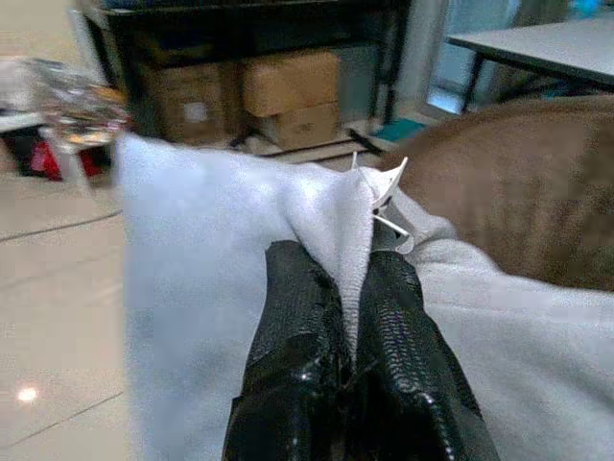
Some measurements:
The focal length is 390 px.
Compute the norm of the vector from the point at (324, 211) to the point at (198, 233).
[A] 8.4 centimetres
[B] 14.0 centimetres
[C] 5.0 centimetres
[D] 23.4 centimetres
[C] 5.0 centimetres
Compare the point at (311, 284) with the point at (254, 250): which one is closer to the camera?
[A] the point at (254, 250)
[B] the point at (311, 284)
[B] the point at (311, 284)
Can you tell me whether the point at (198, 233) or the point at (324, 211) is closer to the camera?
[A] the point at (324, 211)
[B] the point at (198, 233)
[A] the point at (324, 211)
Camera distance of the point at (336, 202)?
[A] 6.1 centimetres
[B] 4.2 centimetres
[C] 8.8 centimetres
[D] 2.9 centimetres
[C] 8.8 centimetres
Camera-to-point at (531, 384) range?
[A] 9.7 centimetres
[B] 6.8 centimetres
[A] 9.7 centimetres
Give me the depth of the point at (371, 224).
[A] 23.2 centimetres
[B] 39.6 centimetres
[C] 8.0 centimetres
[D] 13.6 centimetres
[C] 8.0 centimetres
